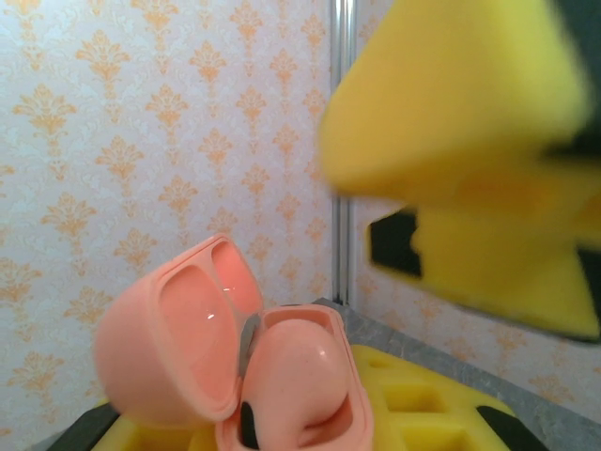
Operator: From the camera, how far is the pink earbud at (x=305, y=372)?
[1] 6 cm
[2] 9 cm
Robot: [1]
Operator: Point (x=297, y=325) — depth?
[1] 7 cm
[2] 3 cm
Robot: [1]
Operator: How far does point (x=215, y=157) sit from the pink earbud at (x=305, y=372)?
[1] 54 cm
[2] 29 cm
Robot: [1]
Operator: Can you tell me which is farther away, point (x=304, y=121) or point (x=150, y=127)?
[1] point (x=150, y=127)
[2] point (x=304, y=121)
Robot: [2]
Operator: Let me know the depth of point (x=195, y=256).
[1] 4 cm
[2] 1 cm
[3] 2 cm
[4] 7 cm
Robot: [4]
